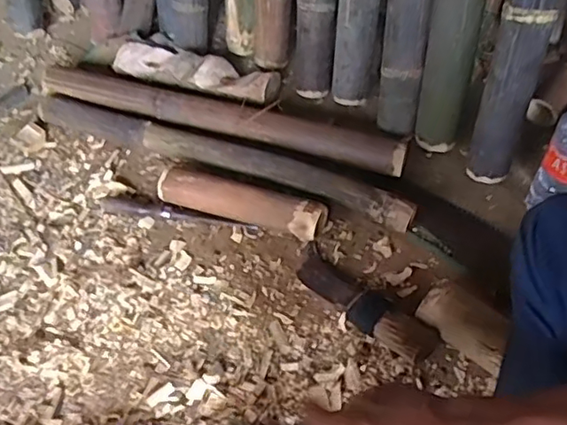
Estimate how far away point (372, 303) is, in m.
0.736
